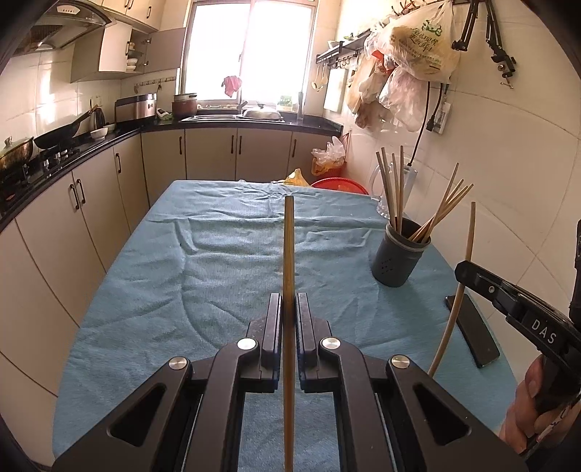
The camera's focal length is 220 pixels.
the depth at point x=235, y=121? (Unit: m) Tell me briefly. 1.29 m from the camera.
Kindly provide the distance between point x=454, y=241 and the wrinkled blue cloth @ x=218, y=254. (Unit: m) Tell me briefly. Around 0.64 m.
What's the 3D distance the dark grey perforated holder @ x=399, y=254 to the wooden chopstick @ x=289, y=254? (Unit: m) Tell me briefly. Roughly 0.27 m in a straight line.
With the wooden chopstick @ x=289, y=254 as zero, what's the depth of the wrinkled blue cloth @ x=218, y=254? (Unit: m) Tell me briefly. Approximately 0.25 m.
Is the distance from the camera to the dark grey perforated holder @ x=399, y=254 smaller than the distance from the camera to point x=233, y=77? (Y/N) Y
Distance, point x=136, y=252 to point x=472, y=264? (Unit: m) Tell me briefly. Looks like 0.46 m.
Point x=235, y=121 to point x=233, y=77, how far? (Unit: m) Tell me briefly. Close to 0.51 m.
